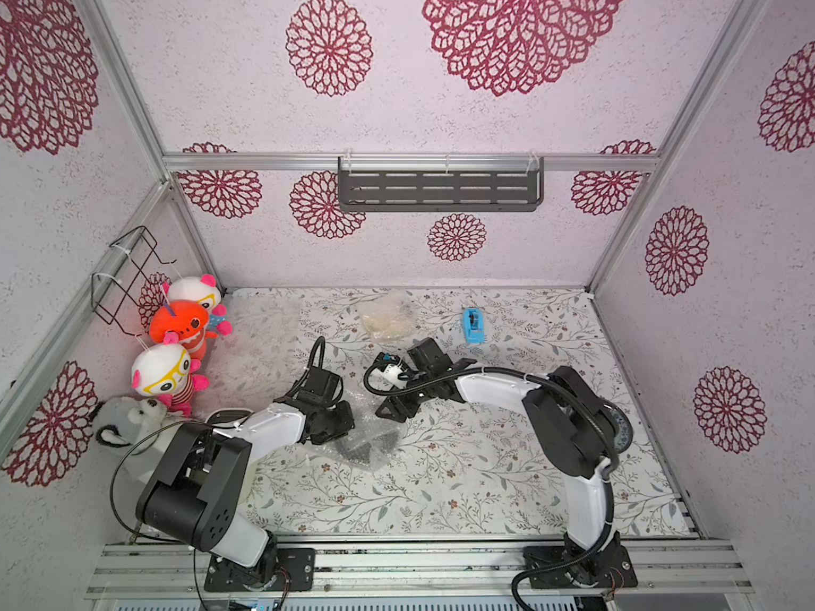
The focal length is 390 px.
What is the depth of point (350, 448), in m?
0.883
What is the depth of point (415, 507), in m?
0.835
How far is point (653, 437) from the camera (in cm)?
98.6
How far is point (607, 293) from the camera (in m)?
1.233
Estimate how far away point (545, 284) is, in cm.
128.6
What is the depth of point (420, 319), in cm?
116.9
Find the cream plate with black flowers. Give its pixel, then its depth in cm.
(386, 315), 111.7 cm
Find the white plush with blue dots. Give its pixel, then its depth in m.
(203, 290), 0.959 m
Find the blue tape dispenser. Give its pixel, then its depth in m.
(474, 320), 1.107 m
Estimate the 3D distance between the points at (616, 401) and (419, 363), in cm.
55.2
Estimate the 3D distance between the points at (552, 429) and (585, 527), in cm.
22.2
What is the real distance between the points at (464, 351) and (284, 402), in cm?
57.0
